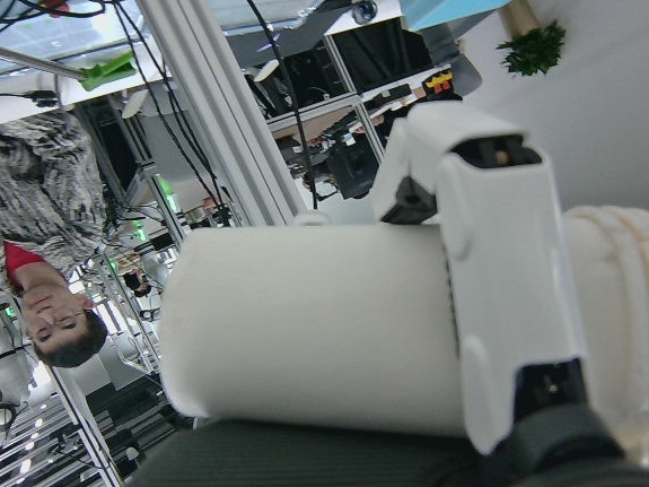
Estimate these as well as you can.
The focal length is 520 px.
Where along the depth axis is pixel column 326, row 372, counting from the camera?

105 millimetres

how far away is pixel column 502, row 123 from the camera in this shot

94 millimetres

From the camera, how far is pixel column 634, row 366?

90 millimetres

What's the range from the camera to pixel column 41, row 260?

1318 millimetres

Please tell me the depth of pixel column 602, row 285 as seen from the camera.

94 millimetres

Could you work out the distance between pixel column 502, row 123 and pixel column 634, row 366?

49 millimetres

I'm wondering how far pixel column 199, row 464 is from pixel column 508, row 158.

85 millimetres

Estimate the distance between the camera and pixel column 199, row 464.

107 millimetres

